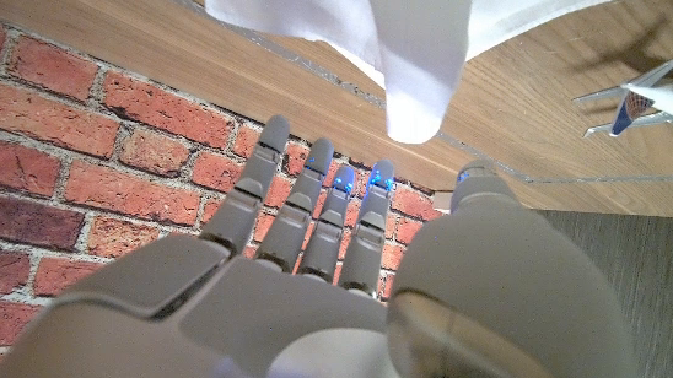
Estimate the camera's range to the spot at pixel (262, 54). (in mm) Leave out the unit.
295
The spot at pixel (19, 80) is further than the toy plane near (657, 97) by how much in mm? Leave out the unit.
203
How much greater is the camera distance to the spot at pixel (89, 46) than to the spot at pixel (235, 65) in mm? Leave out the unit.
56
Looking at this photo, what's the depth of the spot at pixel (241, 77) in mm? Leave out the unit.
363
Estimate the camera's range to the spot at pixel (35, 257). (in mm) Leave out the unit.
386
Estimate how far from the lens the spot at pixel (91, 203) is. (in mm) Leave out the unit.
414
